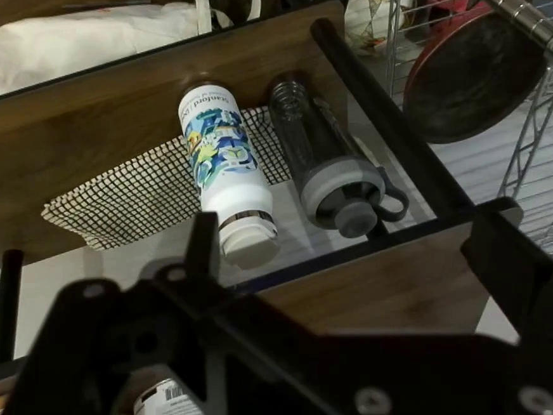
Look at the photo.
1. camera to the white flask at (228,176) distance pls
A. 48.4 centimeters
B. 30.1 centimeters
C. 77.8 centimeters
A.
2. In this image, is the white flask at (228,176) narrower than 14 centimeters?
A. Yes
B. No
A.
